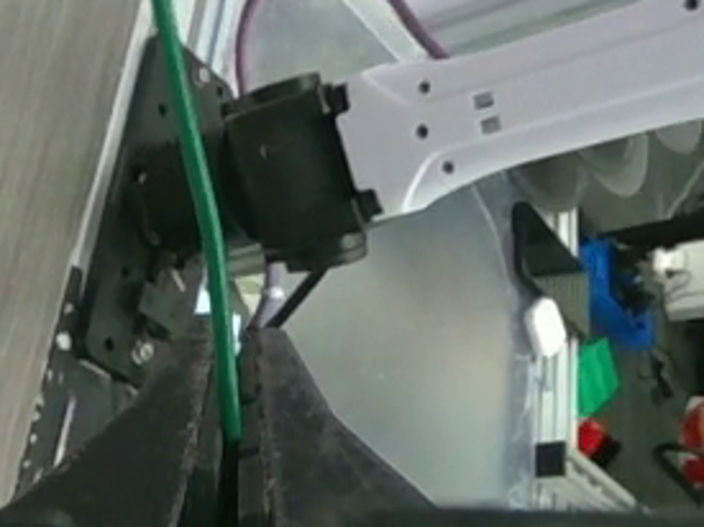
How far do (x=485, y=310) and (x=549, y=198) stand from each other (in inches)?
6.74

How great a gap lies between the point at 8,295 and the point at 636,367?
3398mm

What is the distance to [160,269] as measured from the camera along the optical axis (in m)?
0.575

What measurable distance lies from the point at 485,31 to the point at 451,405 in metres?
0.303

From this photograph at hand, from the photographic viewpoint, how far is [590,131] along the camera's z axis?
0.444 metres

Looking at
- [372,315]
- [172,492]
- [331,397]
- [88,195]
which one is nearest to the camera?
[172,492]

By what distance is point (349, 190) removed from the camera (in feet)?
1.617

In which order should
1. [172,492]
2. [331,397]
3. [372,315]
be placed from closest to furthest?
[172,492]
[331,397]
[372,315]

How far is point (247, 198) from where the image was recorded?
0.518m

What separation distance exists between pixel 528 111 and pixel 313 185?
0.101 metres

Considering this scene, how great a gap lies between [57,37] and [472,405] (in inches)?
17.94

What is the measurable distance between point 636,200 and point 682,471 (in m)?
0.929

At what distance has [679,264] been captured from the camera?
4137 mm

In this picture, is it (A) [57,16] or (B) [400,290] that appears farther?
(B) [400,290]

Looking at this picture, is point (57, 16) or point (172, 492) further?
point (57, 16)

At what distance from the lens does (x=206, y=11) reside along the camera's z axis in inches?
26.29

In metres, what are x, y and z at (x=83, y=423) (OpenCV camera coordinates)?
(-0.129, 0.076, 0.522)

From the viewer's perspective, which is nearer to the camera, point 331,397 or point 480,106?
point 480,106

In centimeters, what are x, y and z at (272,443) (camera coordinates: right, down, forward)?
(-0.7, 1.5, 9.6)

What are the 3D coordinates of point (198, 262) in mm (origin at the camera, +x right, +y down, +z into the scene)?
(-84, -1, 598)

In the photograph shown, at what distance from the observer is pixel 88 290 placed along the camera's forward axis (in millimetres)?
537

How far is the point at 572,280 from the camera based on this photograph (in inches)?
41.60

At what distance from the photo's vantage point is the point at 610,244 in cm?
357.4
